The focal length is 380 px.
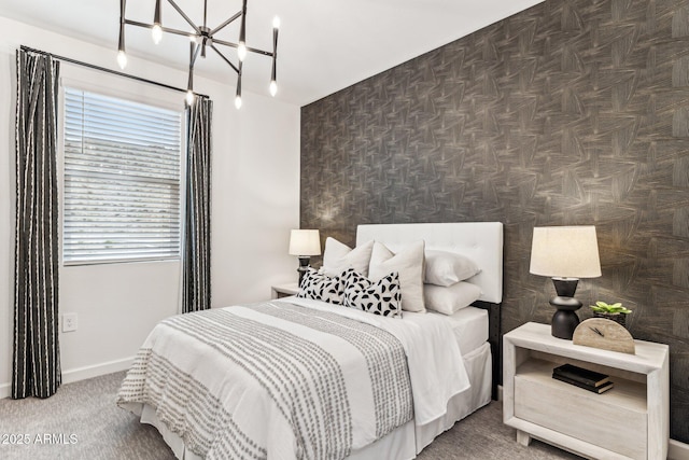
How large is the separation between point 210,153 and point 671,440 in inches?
152

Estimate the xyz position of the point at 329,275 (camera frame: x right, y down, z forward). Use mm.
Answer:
(-110, 344, 2910)

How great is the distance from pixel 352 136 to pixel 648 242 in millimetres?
2547

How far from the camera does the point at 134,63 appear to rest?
3.25 m

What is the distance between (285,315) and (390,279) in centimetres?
68

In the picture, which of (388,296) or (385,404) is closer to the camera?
(385,404)

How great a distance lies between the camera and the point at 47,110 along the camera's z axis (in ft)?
9.07

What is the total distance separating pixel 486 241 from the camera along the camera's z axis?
2.68 metres

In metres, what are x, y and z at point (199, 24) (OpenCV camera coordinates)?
(-1.04, -1.48, 2.76)

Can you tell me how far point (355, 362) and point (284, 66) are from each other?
2.73m

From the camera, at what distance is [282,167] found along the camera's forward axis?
430cm

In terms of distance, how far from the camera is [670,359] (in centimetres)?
201

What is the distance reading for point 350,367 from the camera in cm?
170

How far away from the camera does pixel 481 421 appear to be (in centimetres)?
235

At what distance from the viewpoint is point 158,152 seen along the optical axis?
344cm

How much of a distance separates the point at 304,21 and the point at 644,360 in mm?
2806

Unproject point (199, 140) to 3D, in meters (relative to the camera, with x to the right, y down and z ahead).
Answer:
(-1.34, -0.83, 3.54)

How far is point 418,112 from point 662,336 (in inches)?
87.5

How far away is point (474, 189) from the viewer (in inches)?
112

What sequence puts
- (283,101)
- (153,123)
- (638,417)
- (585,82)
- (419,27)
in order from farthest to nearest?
(283,101), (153,123), (419,27), (585,82), (638,417)

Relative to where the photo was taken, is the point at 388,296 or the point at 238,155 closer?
the point at 388,296

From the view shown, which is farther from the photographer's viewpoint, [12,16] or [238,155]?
[238,155]

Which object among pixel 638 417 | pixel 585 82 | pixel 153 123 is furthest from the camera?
pixel 153 123
